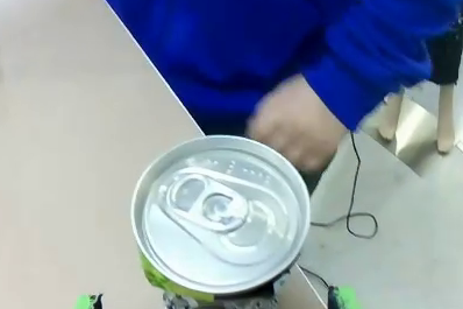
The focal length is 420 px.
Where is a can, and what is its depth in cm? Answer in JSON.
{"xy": [221, 205], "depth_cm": 12.1}
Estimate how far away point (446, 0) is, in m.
0.283
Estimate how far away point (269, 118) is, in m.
0.392
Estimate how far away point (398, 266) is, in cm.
111.5
